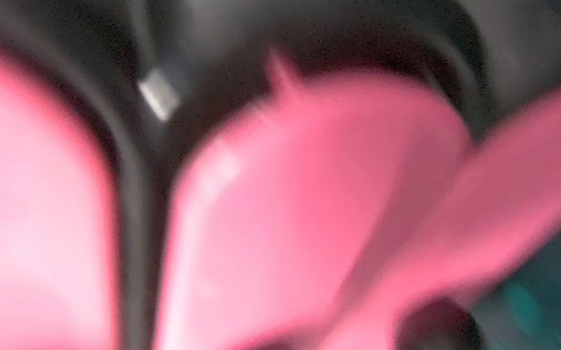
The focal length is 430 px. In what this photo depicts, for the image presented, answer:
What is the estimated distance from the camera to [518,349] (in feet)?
0.48

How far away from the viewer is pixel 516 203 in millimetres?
107

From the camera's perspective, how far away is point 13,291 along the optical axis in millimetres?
77

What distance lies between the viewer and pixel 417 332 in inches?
5.21

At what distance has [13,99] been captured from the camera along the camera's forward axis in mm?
54

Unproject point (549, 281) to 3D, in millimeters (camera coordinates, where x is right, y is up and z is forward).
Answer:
(89, -33, 137)

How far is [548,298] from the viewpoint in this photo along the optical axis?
137mm

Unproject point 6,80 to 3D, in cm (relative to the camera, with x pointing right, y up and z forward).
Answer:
(-3.1, 1.0, 5.3)

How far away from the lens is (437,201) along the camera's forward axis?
0.311 feet

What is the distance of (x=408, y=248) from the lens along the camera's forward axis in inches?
4.27

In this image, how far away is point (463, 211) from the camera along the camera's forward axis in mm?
102

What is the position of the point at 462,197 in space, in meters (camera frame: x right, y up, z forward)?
(0.042, -0.005, 0.097)
